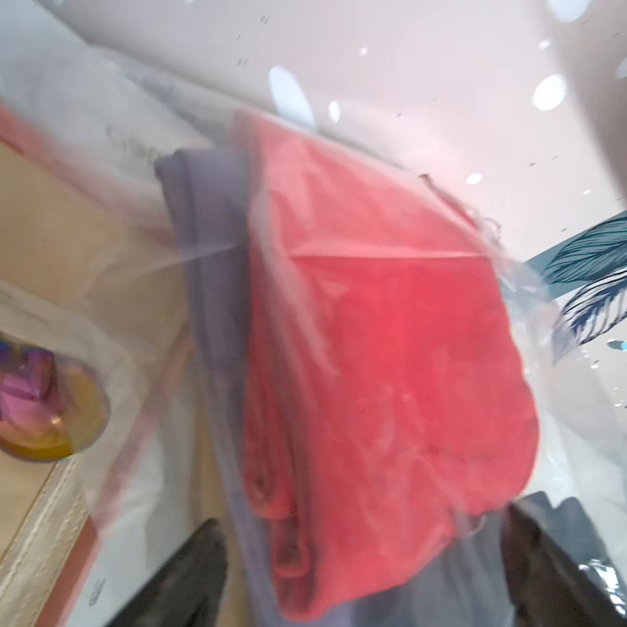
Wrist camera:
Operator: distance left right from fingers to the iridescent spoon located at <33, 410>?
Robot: 13.5 centimeters to the left.
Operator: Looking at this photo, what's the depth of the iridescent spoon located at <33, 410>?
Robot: 15.0 centimeters, roughly.
